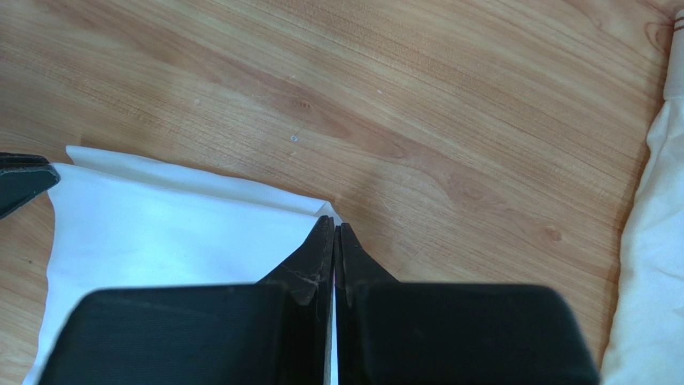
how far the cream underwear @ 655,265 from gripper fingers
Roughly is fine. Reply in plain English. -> Distance from the claw tips to the cream underwear @ 655,265 is estimated at 0.15 m.
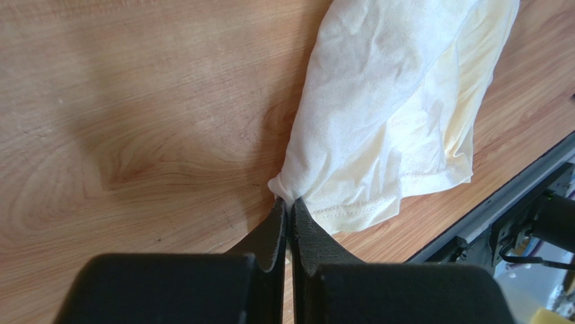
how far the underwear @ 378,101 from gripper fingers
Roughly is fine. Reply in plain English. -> Distance from the claw tips to the underwear @ 378,101 is estimated at 0.07 m.
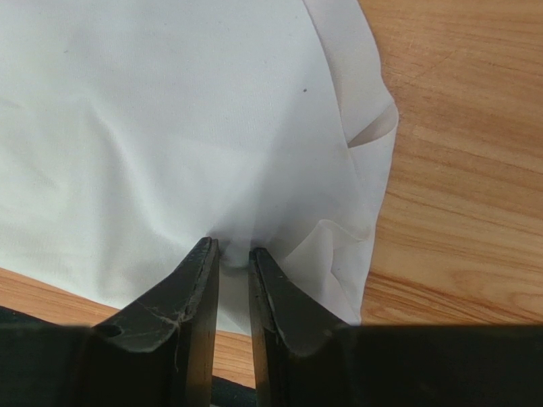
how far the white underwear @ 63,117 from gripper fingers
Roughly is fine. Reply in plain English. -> Distance from the claw tips to the white underwear @ 63,117 is estimated at 0.07 m.
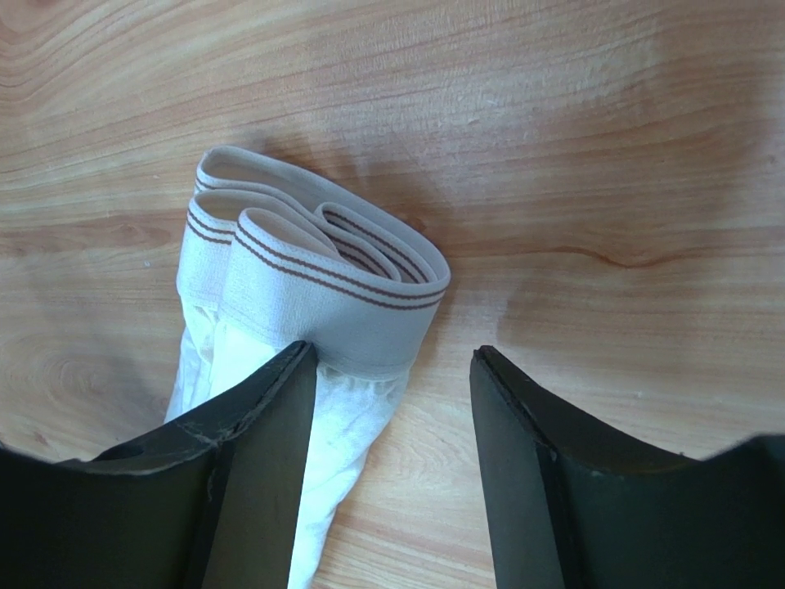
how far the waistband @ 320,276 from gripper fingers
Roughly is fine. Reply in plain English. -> Distance from the claw tips to the waistband @ 320,276 is estimated at 0.03 m.
